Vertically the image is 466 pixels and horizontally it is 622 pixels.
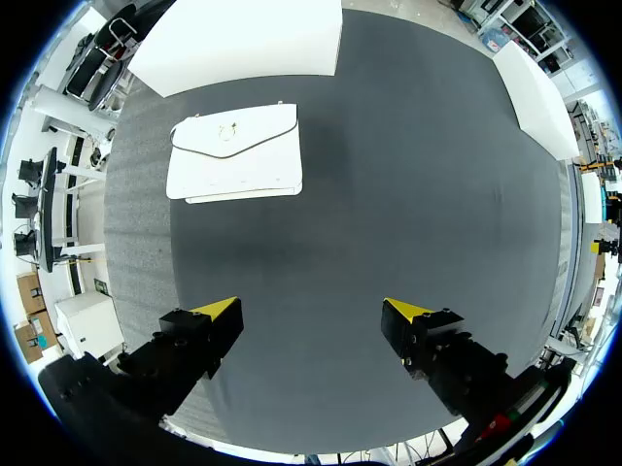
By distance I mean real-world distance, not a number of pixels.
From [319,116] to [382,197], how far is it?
0.172 metres

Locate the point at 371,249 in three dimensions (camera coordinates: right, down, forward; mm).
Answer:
(97, 28, 318)

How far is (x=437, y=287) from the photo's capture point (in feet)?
1.046

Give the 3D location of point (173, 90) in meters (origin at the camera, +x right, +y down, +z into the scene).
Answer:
(-0.289, -0.296, 0.282)

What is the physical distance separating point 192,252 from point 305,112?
31.5 centimetres

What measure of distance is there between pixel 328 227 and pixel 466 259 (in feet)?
0.931

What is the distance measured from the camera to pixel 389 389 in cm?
32.8

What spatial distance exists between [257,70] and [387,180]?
0.302 meters

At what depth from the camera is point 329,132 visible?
1.023ft

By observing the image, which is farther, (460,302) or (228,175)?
(460,302)

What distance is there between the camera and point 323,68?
275mm

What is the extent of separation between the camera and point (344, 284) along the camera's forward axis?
0.320 metres

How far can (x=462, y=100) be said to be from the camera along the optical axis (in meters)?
0.305

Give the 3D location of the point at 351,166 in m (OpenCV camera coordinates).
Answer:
(0.065, -0.104, 0.314)

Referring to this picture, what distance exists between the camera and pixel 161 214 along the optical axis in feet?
1.053

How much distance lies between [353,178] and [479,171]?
0.954 ft

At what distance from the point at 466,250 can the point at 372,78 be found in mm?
383

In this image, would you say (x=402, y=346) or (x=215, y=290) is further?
(x=215, y=290)

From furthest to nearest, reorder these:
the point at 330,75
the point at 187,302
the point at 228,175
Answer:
the point at 187,302 > the point at 330,75 > the point at 228,175

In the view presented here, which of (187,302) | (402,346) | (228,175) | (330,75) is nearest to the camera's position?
(402,346)

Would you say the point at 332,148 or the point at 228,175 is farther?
the point at 332,148

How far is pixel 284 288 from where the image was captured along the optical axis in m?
0.322

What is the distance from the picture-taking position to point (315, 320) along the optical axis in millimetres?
323
